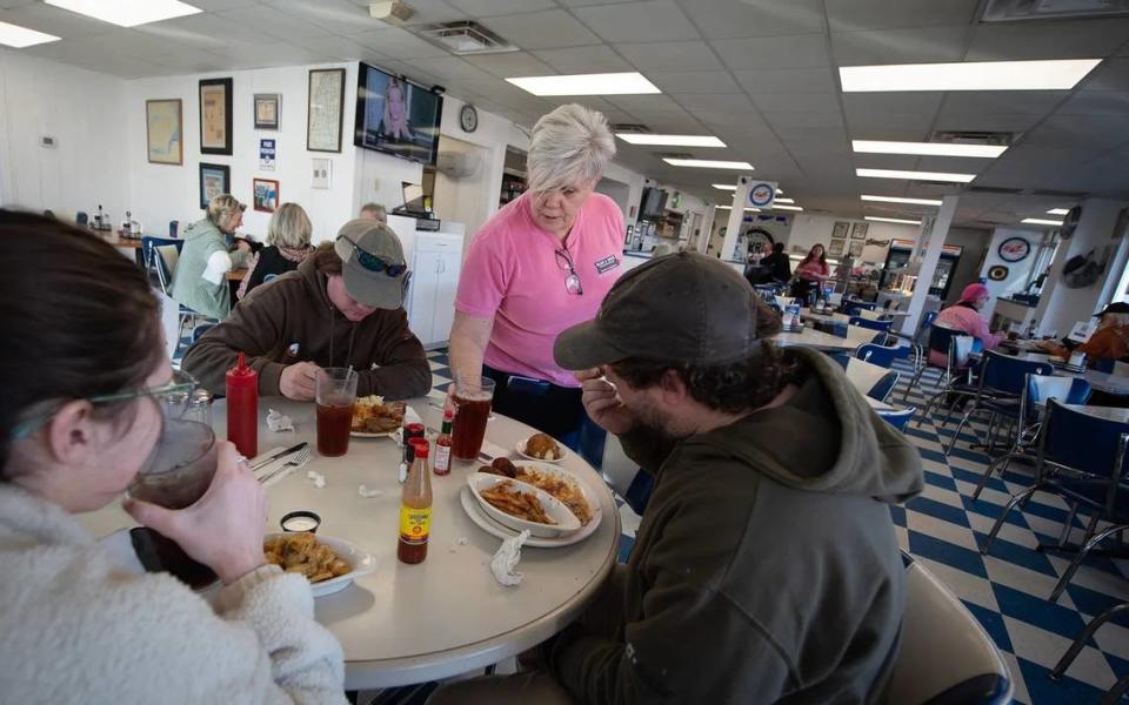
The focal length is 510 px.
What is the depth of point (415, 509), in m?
0.908
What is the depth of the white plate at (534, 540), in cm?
106.6
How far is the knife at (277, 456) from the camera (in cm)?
119.1
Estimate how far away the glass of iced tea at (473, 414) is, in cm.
131.0
